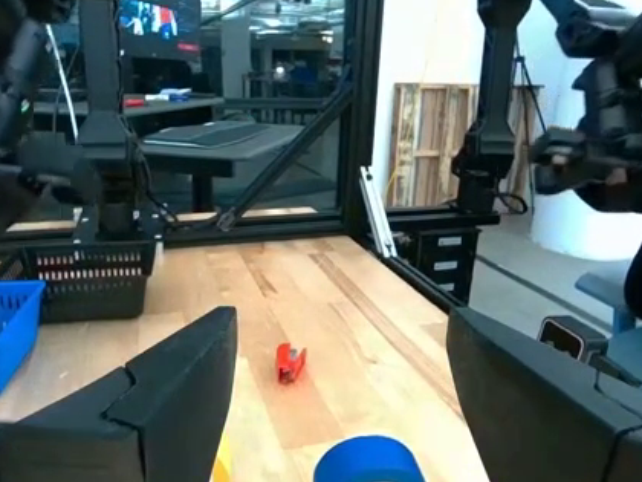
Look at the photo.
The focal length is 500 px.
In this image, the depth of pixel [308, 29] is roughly 353 centimetres.
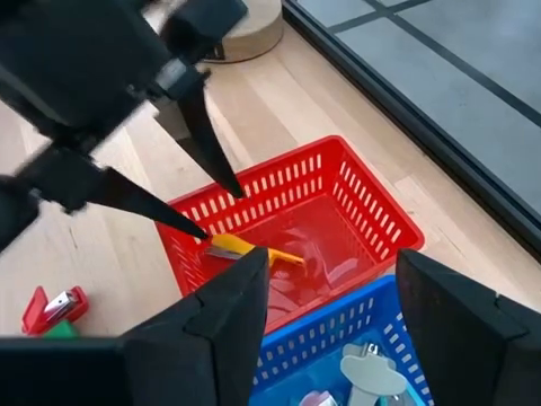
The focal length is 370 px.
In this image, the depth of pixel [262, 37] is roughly 43 centimetres.
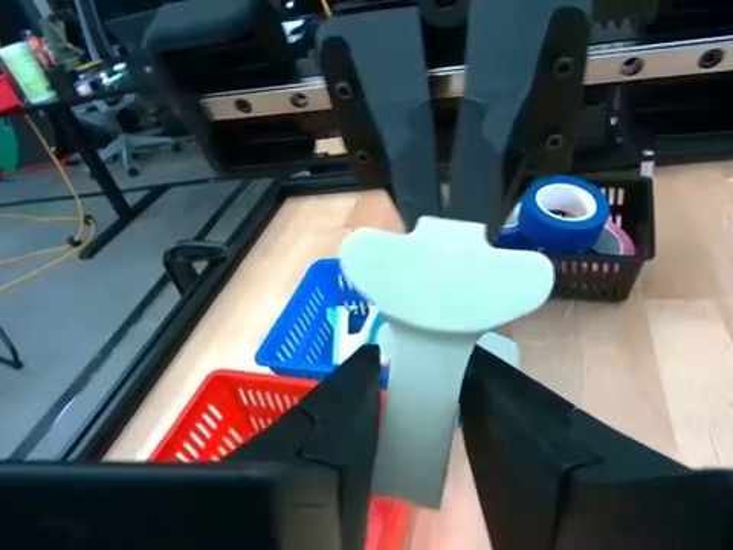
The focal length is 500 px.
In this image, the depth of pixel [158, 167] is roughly 348 centimetres.
